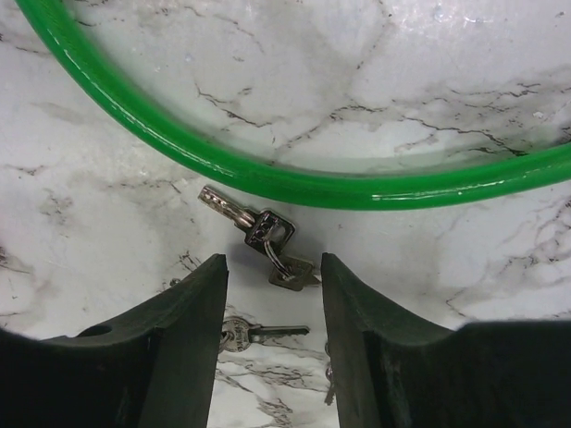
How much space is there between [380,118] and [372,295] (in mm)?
68

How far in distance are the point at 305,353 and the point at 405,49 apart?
141 mm

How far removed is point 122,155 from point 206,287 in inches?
2.74

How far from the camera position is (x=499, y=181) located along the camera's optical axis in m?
0.12

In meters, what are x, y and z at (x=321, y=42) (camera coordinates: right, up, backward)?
(0.012, 0.058, -0.123)

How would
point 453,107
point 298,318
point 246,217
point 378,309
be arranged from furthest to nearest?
1. point 298,318
2. point 246,217
3. point 453,107
4. point 378,309

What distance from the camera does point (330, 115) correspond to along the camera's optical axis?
133 mm

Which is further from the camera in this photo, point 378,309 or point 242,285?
point 242,285

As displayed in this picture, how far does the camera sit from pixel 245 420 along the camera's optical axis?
202 mm

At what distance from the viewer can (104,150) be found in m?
0.14

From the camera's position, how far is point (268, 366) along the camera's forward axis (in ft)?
0.60

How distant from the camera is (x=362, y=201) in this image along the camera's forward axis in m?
0.13

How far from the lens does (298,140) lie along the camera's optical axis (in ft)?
0.45

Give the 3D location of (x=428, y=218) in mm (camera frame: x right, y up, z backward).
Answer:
(58, -2, -147)

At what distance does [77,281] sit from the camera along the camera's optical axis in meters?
0.17

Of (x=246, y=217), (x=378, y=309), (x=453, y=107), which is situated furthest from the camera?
(x=246, y=217)

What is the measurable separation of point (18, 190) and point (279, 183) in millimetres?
111

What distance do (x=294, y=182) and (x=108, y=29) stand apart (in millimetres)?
84

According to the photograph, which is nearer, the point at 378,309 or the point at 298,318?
the point at 378,309

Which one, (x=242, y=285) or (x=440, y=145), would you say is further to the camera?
(x=242, y=285)

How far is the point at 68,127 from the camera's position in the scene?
0.14 meters

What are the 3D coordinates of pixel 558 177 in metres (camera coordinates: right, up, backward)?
(0.094, 0.012, -0.123)

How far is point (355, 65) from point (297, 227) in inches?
2.60
